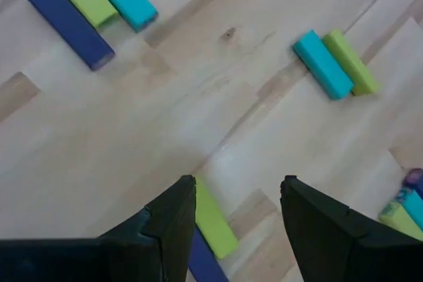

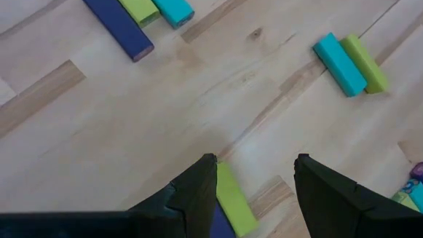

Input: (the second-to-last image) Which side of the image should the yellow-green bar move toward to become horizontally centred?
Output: right
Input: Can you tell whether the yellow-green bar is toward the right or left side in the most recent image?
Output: left
